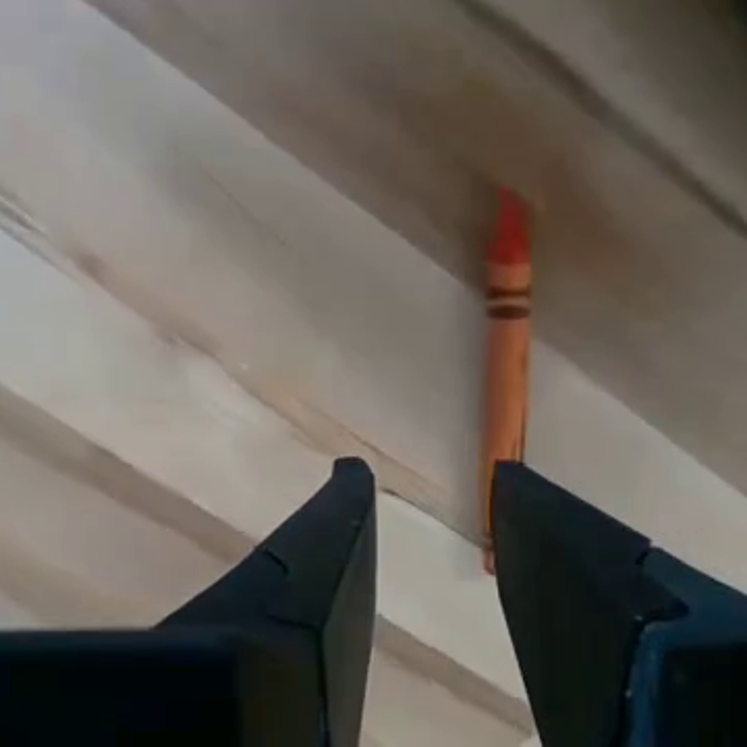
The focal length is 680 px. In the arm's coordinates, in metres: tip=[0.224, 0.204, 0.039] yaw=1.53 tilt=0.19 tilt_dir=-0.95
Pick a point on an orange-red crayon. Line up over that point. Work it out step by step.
Orange-red crayon: pixel (511, 250)
Spot straight below the gripper: (456, 362)
Gap right in the picture ≈ 0.010 m
Gap up in the picture ≈ 0.025 m
Picture right, in the arm's axes = (cos(yaw), sin(yaw)) = (cos(1.53), sin(1.53)) = (0.041, 0.999)
Picture up, in the arm's axes = (-sin(yaw), cos(yaw)) = (-0.999, 0.041)
Move = gap right × picture right + gap up × picture up = 0.010 × (0.041, 0.999) + 0.025 × (-0.999, 0.041) = (-0.025, 0.011) m
New position = tip + move = (0.224, 0.204) + (-0.025, 0.011) = (0.199, 0.215) m
Distance to move = √((-0.025)² + 0.011²) = 0.027 m
Lined up before the move (within 0.02 m)? 0.027 ≥ 0.02, so no
